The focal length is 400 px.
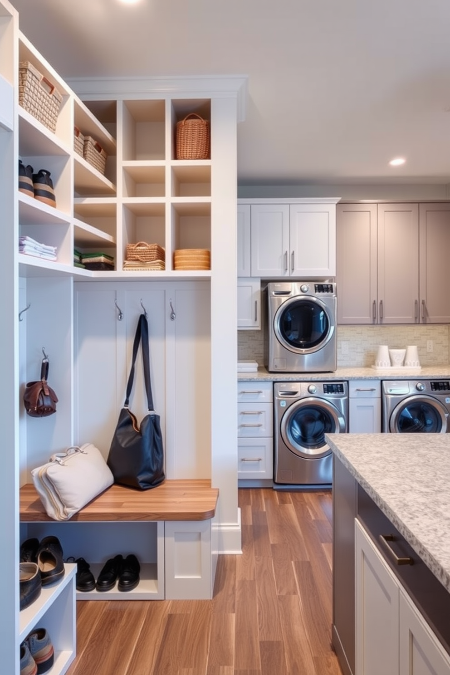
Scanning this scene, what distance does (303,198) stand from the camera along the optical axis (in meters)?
3.41

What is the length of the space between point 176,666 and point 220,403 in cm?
113

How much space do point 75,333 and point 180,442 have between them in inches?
34.4

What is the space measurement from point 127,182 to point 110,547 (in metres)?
2.01

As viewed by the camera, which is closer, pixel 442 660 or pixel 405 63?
pixel 442 660

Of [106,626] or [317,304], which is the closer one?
[106,626]

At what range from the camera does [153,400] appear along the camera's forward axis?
7.57 ft

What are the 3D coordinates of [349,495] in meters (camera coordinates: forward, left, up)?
(1.42, -0.44, -0.56)

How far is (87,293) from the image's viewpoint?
91.6 inches

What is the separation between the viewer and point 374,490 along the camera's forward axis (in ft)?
3.59

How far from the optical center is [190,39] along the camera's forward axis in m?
1.84

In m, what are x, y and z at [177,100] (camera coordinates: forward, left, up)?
(2.20, 0.26, 1.29)

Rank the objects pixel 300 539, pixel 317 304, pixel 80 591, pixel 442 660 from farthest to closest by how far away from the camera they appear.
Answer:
pixel 317 304, pixel 300 539, pixel 80 591, pixel 442 660

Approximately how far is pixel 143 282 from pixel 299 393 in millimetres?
1619

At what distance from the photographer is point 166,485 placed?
7.32ft

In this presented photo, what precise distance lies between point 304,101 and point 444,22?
79 centimetres

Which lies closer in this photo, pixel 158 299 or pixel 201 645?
pixel 201 645

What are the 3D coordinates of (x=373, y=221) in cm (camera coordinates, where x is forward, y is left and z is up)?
(361, -133, 104)

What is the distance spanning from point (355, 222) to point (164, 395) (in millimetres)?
2424

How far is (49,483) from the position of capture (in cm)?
180

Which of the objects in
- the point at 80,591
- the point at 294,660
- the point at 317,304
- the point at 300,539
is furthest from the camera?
the point at 317,304

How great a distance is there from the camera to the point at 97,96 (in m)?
2.18

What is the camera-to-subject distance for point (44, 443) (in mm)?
2061
